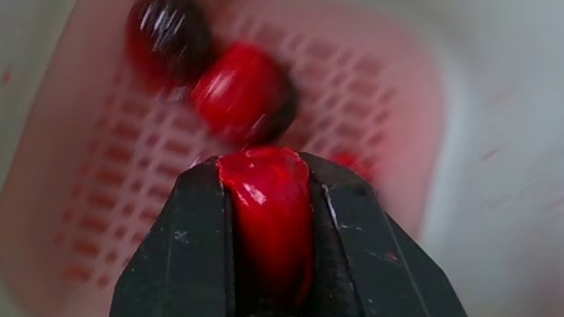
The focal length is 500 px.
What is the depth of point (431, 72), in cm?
16.7
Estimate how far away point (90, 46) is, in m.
0.168
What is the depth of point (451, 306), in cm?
6.0
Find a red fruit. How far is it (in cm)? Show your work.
Pixel: (245, 95)
Edges: (212, 66), (282, 132)
Size in the image = sqrt((282 - 212)**2 + (132 - 66)**2) = 96 px
Real size ~ 3.0 cm
Depth = focal length * real size / size in the image = 500 * 3.0 / 96 = 15.6 cm
